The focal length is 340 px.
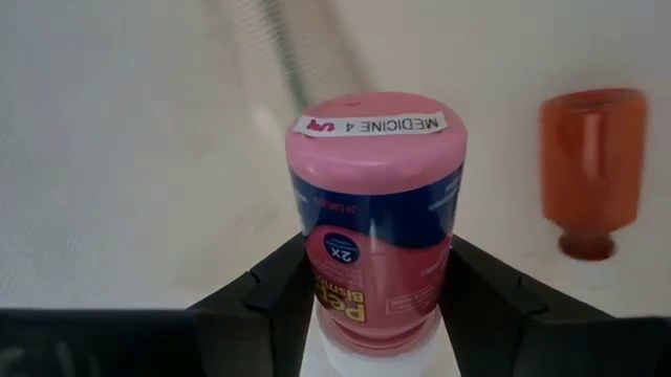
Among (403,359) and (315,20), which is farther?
(315,20)

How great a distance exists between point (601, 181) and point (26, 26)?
0.30 meters

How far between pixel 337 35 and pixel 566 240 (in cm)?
18.8

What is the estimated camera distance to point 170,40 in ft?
0.72

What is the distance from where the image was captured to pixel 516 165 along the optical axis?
0.654 ft

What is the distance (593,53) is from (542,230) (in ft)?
0.33

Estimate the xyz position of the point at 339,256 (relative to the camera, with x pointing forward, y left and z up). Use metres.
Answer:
(0.074, 0.000, -0.014)

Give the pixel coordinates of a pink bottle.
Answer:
(379, 209)

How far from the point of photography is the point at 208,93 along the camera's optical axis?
23.8cm

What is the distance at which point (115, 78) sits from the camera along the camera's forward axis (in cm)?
19.4

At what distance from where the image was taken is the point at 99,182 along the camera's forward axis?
7.15 inches

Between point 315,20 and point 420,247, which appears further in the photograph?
point 315,20

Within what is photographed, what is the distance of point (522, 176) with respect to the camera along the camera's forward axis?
0.656 ft

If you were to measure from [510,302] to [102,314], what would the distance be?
0.07 m

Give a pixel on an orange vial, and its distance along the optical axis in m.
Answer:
(592,167), 0.172 m

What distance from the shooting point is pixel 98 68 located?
186 millimetres

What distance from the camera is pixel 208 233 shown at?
24.4 centimetres

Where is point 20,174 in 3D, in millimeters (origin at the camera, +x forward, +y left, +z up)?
(159, 151, 8)

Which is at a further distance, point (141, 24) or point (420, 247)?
point (141, 24)
